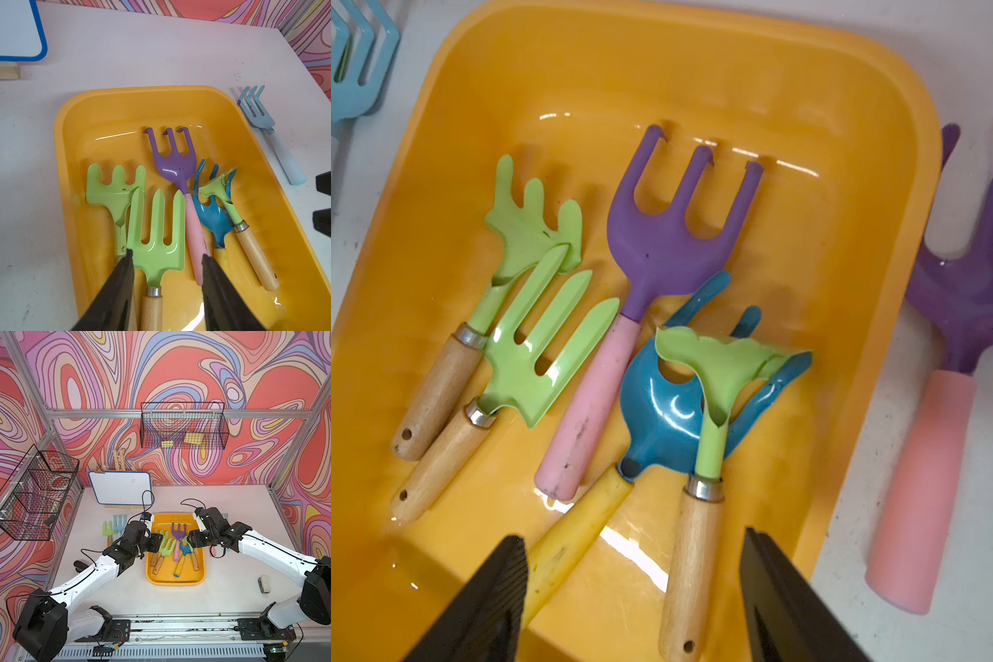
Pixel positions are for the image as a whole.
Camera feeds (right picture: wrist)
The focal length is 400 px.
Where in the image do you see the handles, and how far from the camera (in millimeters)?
(689, 565), 208 millimeters

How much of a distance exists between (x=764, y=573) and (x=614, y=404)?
16.6cm

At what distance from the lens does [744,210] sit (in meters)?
0.227

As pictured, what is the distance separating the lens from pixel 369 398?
0.237 meters

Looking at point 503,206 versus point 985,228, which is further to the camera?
point 503,206

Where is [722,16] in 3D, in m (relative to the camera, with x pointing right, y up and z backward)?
(0.026, 0.130, -0.178)

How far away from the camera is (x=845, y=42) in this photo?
16.6 centimetres

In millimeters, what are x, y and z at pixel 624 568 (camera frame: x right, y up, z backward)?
(-23, -129, -230)

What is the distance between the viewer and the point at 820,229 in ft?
0.735

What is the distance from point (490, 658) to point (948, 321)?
224mm

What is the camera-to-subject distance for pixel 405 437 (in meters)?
0.253

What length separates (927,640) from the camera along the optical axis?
0.198 m

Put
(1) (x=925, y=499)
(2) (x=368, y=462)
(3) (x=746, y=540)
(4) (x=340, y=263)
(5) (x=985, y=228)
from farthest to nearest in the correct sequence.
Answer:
(4) (x=340, y=263), (2) (x=368, y=462), (5) (x=985, y=228), (1) (x=925, y=499), (3) (x=746, y=540)

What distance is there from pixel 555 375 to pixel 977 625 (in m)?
0.243

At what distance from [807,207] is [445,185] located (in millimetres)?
221

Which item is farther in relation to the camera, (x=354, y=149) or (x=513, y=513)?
(x=354, y=149)

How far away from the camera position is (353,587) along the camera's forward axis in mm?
240

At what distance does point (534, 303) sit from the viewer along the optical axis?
0.844 ft
